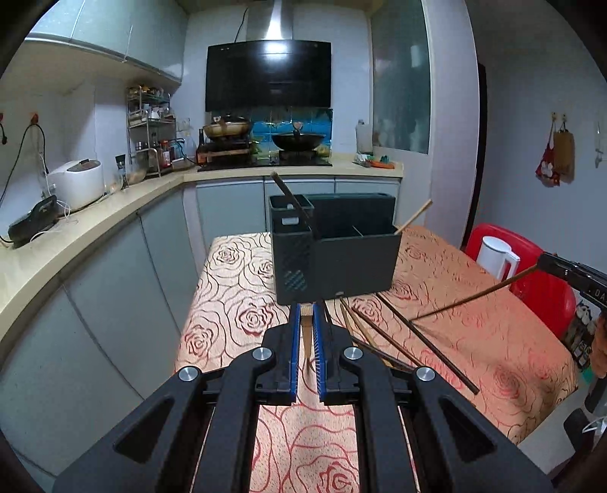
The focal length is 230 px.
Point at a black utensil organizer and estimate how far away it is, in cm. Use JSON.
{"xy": [353, 259], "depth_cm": 35.8}
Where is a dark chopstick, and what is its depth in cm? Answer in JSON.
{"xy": [277, 178], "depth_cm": 24.8}
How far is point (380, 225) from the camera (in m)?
0.390
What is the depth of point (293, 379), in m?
0.071
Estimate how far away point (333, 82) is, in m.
1.366
